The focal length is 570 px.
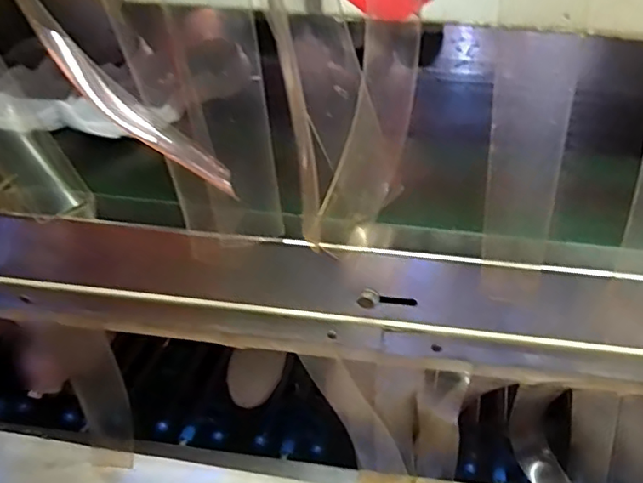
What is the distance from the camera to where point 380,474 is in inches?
25.17

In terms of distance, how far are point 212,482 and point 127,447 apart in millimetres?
116

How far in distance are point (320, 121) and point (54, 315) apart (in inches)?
14.13

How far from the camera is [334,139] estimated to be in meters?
0.459

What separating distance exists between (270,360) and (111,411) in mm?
222

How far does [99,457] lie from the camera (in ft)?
2.307

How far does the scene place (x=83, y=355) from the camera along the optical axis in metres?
0.833

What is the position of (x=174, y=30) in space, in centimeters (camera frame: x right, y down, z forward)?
(-13.6, -20.0, 63.0)

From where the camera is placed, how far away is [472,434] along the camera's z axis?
69.9 cm

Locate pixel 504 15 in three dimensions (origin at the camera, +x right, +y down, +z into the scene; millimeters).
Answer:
(139, -164, 433)

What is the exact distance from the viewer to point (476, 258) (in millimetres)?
440

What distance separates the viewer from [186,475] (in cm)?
67.9

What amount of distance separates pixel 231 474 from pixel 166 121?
406 millimetres

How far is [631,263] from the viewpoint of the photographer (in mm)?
410

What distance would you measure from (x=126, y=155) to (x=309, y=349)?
0.283m

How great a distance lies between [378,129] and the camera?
0.436 meters

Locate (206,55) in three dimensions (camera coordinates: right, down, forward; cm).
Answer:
(-11.2, -18.7, 66.1)
